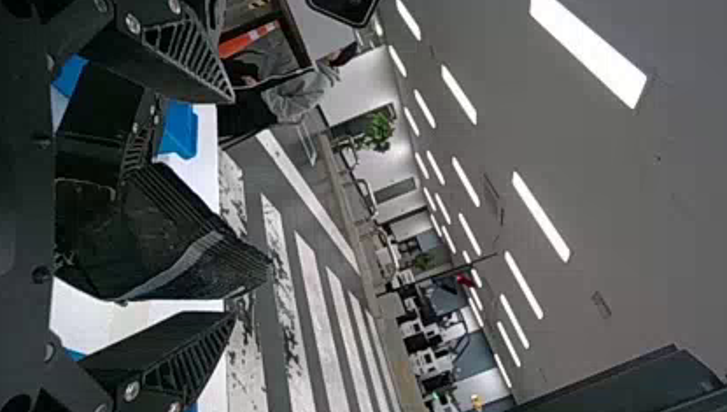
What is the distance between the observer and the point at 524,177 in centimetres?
459.6

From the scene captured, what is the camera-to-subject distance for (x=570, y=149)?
339.0cm

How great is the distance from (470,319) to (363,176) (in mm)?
4770

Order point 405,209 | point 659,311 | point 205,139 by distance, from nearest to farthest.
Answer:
1. point 205,139
2. point 659,311
3. point 405,209

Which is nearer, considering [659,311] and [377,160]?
[659,311]

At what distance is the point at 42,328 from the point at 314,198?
5.712 meters

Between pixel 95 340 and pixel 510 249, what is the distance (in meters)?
6.498

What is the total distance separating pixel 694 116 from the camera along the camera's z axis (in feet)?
6.688

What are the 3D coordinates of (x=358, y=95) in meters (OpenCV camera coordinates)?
(-0.106, -2.342, 8.065)

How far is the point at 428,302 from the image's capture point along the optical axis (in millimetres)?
9512

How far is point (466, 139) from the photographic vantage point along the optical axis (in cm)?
618.7

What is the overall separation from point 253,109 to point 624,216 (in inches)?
114.19

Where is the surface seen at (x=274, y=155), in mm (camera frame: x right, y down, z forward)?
(-1054, -602, 4528)

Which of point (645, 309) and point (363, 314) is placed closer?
point (645, 309)

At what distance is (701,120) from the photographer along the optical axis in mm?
2007

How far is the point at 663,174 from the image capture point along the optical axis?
7.894ft

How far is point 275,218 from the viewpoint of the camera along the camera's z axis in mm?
3605

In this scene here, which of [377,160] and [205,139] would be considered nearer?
[205,139]

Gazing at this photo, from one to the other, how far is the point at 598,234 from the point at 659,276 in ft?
2.281

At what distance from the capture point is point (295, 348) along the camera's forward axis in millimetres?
2826

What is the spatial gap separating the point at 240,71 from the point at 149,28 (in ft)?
7.974

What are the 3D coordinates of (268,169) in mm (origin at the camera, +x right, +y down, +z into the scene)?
(-997, -389, 4046)

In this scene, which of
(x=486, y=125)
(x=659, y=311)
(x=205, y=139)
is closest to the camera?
(x=205, y=139)
